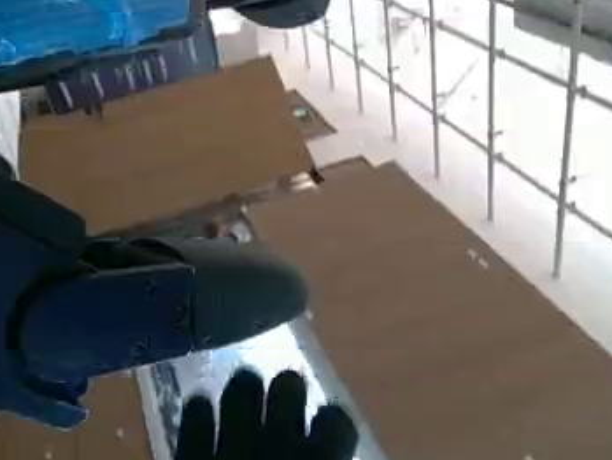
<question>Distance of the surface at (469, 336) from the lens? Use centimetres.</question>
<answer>Somewhere near 273.4 centimetres.</answer>
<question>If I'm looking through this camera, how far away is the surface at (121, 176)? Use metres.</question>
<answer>The depth is 4.035 metres.</answer>
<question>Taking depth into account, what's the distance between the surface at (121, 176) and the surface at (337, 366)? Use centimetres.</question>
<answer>It comes to 201.3 centimetres.</answer>
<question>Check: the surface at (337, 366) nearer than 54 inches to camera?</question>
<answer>nope</answer>
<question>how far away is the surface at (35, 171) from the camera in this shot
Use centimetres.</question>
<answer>407.6 centimetres, roughly.</answer>
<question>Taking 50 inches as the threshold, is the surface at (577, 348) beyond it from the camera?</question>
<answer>yep</answer>
